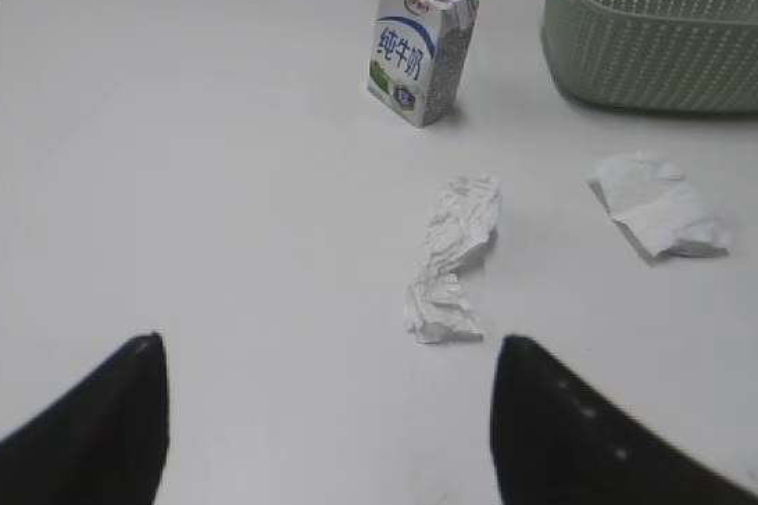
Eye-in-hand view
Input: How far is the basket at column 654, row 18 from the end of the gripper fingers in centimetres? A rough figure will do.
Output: 45
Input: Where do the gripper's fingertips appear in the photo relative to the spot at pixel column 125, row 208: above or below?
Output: below
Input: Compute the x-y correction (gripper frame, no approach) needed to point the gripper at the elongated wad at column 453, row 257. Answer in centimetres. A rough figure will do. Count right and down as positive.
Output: [8, 10]
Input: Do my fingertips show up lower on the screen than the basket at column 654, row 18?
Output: yes
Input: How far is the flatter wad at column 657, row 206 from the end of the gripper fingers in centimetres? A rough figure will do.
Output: 41
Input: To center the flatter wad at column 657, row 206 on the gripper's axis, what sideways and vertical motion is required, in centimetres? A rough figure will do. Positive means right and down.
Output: [22, 9]
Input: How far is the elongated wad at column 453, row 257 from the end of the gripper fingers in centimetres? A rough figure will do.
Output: 31
